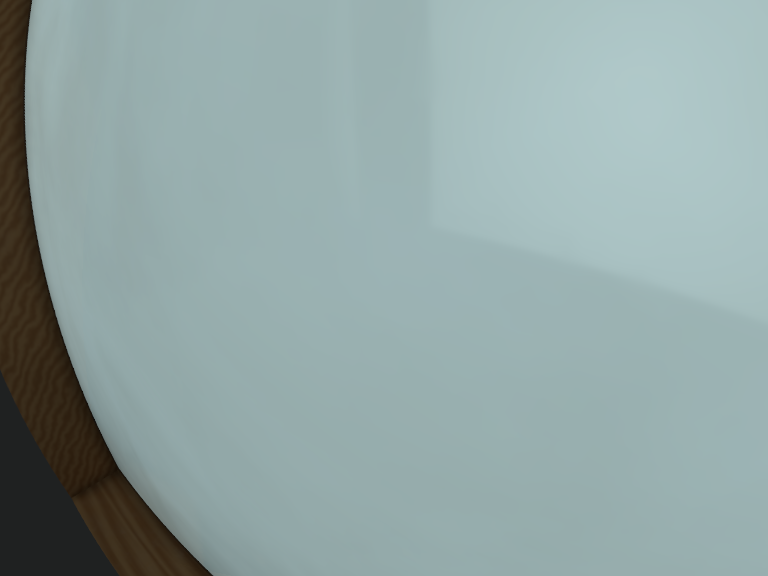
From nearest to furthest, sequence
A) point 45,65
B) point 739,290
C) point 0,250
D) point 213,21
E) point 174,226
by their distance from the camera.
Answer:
point 739,290
point 213,21
point 174,226
point 45,65
point 0,250

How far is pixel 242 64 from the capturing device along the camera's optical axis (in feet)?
0.41

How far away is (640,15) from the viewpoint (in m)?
0.06

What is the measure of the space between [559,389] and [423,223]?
0.06 m

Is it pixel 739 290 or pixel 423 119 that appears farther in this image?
pixel 423 119

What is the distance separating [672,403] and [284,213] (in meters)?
0.14

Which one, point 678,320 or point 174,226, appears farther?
point 174,226

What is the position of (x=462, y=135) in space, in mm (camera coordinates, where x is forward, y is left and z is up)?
(93, -20, 40)

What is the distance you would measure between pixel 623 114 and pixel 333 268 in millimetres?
101

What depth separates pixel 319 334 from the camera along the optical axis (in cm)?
14.6

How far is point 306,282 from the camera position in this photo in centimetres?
14.1

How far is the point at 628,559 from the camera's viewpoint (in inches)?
3.93

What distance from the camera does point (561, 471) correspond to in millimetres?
107

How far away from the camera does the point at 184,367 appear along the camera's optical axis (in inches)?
9.30

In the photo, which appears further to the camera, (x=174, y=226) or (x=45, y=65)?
(x=45, y=65)

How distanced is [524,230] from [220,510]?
0.39 m

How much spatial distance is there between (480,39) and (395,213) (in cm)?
5.5

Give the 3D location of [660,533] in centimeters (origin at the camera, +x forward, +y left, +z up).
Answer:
(9.0, -9.7, -8.6)

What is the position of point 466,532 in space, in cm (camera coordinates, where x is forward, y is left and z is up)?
(13.9, -3.5, -10.5)

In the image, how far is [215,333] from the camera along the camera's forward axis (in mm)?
194

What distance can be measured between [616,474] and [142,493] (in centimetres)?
100.9

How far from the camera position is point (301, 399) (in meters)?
0.17

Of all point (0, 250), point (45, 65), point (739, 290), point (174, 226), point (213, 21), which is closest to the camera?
point (739, 290)
